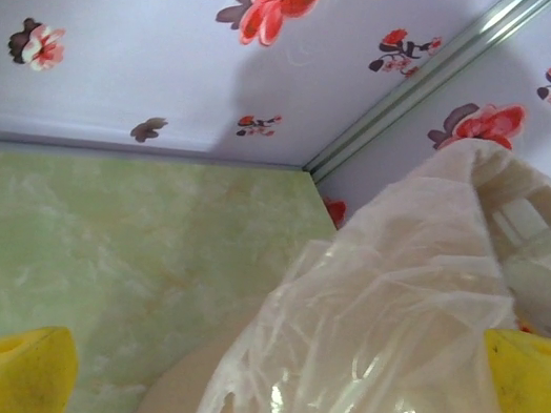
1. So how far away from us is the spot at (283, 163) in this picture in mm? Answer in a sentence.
The picture puts the spot at (283, 163) at a depth of 627 mm.
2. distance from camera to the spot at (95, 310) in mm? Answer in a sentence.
The spot at (95, 310) lies at roughly 325 mm from the camera.
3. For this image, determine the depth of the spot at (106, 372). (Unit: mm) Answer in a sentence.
Relative to the camera, the spot at (106, 372) sits at a depth of 307 mm.
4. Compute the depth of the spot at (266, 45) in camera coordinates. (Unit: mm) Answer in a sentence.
The picture puts the spot at (266, 45) at a depth of 395 mm.
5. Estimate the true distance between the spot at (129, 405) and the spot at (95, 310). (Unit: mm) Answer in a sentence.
Measured point to point, the spot at (129, 405) and the spot at (95, 310) are 76 mm apart.
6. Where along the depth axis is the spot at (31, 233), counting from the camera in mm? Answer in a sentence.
The z-distance from the camera to the spot at (31, 233) is 322 mm.
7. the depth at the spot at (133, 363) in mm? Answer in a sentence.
The camera is separated from the spot at (133, 363) by 323 mm.
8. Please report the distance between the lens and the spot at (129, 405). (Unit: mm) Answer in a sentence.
The spot at (129, 405) sits 307 mm from the camera.
